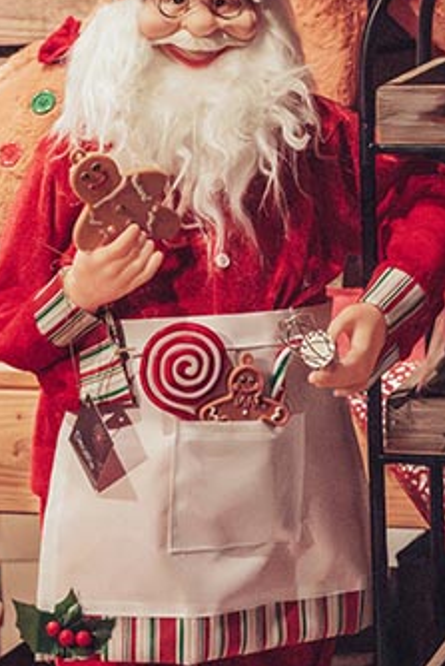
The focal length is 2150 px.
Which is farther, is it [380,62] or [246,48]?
[380,62]

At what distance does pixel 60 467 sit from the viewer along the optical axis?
2.57 metres

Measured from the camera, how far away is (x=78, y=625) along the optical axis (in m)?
2.54

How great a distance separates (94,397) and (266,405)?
20 cm

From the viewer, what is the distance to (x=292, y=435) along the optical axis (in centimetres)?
254

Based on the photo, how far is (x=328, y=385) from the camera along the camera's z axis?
97.1 inches

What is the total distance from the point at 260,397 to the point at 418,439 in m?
0.20

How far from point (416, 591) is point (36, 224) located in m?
0.93

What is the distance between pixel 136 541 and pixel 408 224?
19.5 inches

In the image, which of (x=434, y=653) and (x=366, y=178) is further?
(x=434, y=653)

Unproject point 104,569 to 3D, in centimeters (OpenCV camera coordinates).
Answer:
(-14, 28, 253)

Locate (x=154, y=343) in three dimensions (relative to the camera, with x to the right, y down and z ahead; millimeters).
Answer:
(-79, 13, 2499)

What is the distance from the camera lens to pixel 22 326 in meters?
2.52

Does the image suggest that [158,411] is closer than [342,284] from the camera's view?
Yes

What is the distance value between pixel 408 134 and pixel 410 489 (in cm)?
67

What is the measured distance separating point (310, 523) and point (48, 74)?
0.96 m

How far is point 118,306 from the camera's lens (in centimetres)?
253

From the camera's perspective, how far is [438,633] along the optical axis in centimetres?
299

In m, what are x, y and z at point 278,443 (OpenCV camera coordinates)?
(0.07, 0.13, 2.53)

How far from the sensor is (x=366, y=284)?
256 cm

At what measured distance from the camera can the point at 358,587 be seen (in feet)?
8.60
